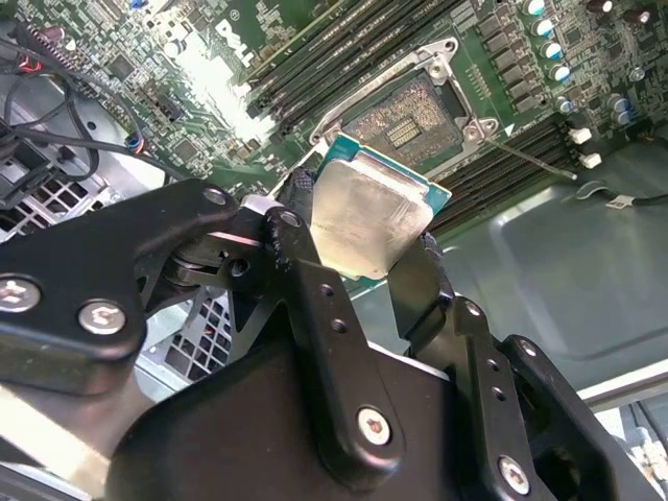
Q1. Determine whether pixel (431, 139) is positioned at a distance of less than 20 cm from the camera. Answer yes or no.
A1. No.

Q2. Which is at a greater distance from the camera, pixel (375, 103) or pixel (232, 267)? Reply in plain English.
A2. The farther one is pixel (375, 103).

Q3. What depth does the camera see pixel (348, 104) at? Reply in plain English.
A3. About 24.9 cm from the camera.

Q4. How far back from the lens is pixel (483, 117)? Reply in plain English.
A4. Somewhere near 25.4 cm.

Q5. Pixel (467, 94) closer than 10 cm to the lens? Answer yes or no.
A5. No.

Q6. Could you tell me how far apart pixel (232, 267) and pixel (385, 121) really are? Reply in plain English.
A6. 17.9 cm or so.

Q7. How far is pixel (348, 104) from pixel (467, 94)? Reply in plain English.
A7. About 7.1 cm.

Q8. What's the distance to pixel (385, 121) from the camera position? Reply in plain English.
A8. It's roughly 25.4 cm from the lens.

